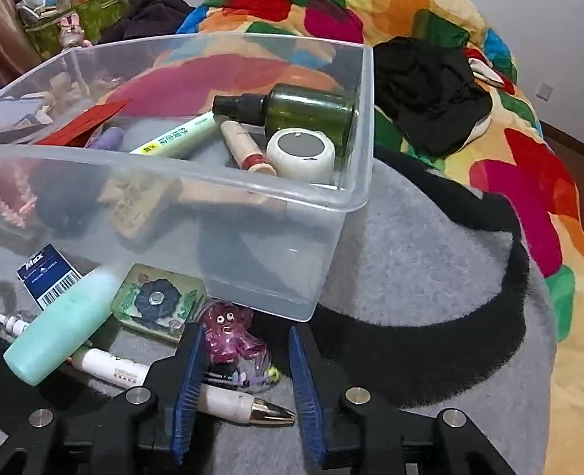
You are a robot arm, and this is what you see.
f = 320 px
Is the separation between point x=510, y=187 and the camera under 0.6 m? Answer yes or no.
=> Yes.
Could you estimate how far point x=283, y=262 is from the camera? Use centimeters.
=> About 10.7 cm.
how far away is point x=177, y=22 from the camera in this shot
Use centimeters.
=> About 73.7 cm.
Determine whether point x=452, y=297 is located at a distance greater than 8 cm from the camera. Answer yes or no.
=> Yes.
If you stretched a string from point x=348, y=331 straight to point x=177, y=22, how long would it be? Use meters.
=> About 0.947 m.
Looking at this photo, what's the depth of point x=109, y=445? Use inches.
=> About 2.0 in.
